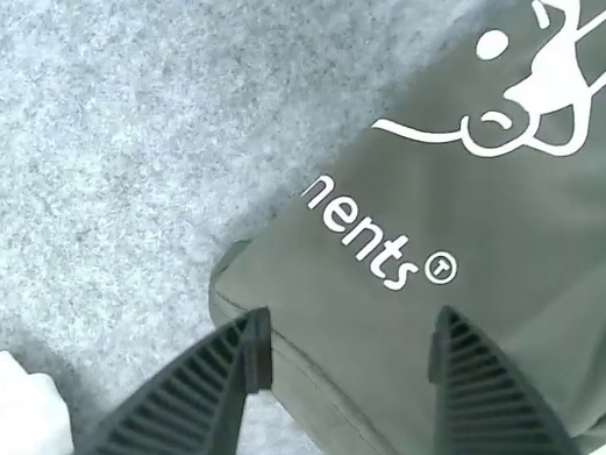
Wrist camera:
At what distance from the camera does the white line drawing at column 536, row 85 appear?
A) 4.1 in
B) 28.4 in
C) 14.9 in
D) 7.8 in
D) 7.8 in
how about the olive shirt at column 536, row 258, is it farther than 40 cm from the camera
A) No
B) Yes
A) No
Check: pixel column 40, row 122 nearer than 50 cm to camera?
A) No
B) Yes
B) Yes
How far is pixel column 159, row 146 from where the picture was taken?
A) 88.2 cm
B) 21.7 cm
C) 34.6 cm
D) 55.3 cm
B) 21.7 cm
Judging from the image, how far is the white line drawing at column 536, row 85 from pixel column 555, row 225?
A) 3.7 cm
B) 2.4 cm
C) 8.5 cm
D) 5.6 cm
D) 5.6 cm
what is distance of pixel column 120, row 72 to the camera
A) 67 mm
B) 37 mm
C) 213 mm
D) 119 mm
C) 213 mm
